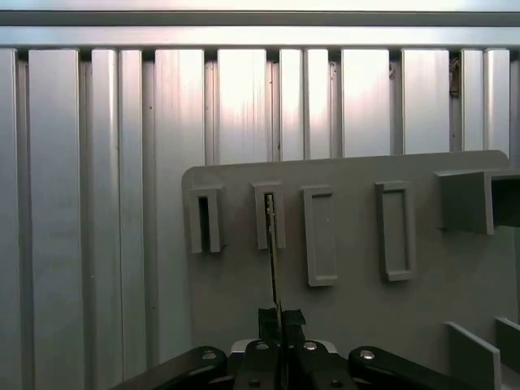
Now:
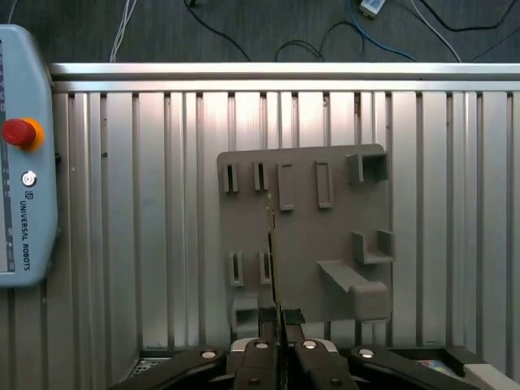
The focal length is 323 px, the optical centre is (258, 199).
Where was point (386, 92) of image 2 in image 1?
[511, 50]
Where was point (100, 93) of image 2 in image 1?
out of view
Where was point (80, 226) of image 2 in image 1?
out of view
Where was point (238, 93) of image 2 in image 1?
[224, 52]
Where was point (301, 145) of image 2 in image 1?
[348, 154]
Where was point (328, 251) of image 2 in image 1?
hidden
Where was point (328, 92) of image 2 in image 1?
[399, 49]
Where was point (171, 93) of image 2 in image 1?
[94, 50]
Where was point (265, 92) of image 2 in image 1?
[276, 49]
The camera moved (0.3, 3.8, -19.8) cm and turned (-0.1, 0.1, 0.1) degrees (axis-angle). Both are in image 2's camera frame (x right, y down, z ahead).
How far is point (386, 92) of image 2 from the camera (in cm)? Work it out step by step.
Same point in image 1: (511, 50)
Lens distortion: small
Corrected for the turn = (511, 50) rotated by (0.1, -0.1, -0.1) degrees = (510, 49)
Disparity in x = 510 - 386 = 124 px
Pixels from centre = 510 - 258 = 252 px
Depth = (focal length * move right - pixels from centre * move ahead) / disparity = (323 * 0.3 - 252 * (-19.8)) / 124 = (96.9 - (-4989.6)) / 124 = 5086.5 / 124 = 41.0 cm
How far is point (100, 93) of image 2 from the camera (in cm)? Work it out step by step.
Same point in image 1: out of view, so can't triangulate
Depth ≈ 39.8 cm
